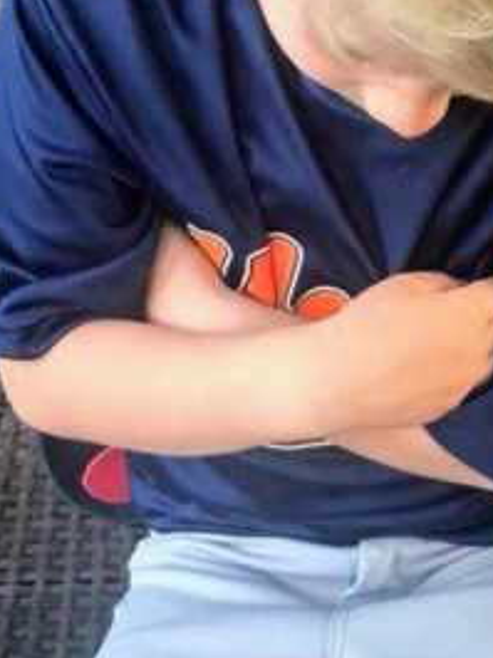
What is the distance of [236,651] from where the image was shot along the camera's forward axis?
101cm

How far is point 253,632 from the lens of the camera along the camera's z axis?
3.34 feet

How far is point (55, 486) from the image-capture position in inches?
50.8

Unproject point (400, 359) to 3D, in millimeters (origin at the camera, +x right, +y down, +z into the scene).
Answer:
(87, 17, 903)

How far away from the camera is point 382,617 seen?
102 centimetres

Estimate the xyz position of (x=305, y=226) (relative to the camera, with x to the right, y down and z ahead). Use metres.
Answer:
(0.04, -0.06, 0.97)

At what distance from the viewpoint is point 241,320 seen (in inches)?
37.4

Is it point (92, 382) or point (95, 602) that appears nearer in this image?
point (92, 382)

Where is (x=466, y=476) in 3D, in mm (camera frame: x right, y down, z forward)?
(136, 91, 989)

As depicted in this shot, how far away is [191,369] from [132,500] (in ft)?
0.76

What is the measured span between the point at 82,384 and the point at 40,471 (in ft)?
1.24

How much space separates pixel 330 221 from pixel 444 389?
0.40 feet

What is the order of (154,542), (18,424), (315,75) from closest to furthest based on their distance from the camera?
(315,75) < (154,542) < (18,424)

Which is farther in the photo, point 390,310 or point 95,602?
point 95,602

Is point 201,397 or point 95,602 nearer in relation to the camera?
point 201,397

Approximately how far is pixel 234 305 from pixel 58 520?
369 millimetres

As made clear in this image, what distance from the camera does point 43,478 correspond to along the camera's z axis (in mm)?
1303

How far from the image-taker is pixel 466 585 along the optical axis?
3.42 feet

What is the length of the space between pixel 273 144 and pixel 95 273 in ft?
0.42

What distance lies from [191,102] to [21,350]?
18 cm

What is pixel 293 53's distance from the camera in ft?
2.87

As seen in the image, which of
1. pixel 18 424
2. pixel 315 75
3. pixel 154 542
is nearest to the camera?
pixel 315 75

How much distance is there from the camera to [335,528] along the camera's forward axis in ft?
3.48
